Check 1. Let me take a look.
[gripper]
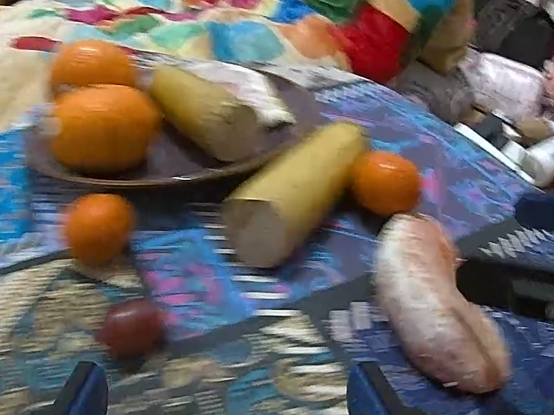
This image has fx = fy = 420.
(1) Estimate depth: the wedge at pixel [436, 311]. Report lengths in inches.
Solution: 5.2
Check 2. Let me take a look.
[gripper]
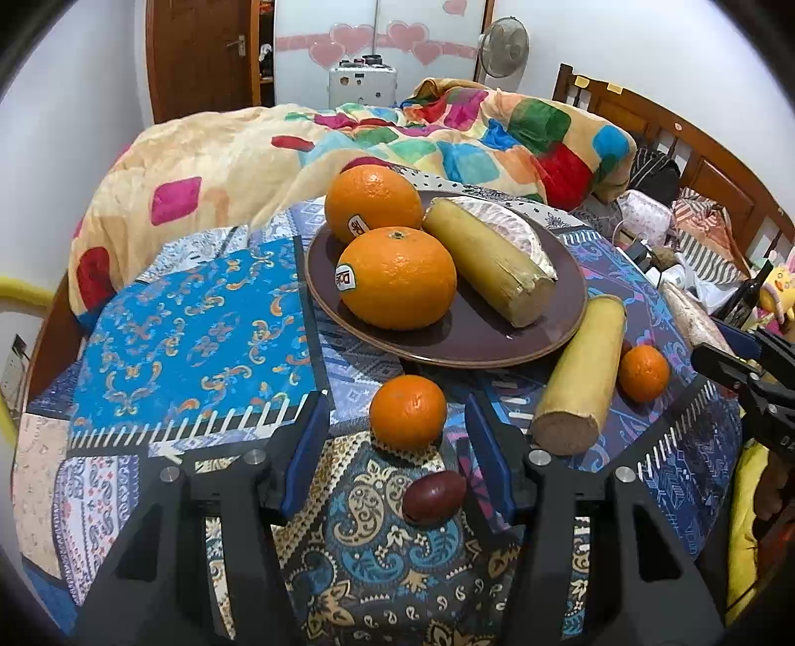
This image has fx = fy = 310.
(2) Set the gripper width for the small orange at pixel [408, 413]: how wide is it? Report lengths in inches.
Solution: 1.2
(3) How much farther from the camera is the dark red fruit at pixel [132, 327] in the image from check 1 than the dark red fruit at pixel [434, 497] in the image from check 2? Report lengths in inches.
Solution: 1.6
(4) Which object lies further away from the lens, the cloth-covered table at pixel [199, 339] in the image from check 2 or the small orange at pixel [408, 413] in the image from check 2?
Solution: cloth-covered table
